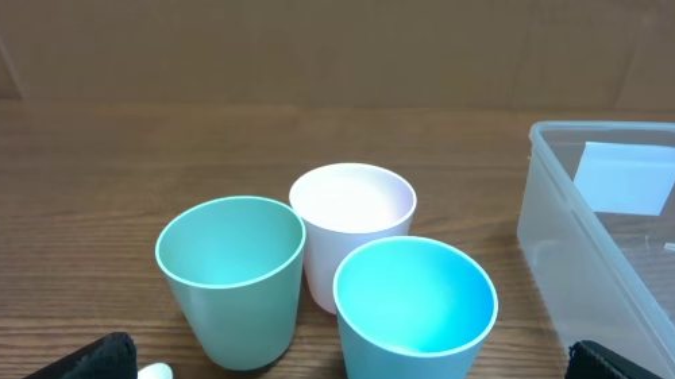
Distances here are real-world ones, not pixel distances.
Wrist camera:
The distance separating point (643, 185) and point (105, 182) is roughly nineteen inches.
The camera depth at point (316, 4) is twenty-one inches.
The image puts point (643, 26) at a depth of twenty-one inches.
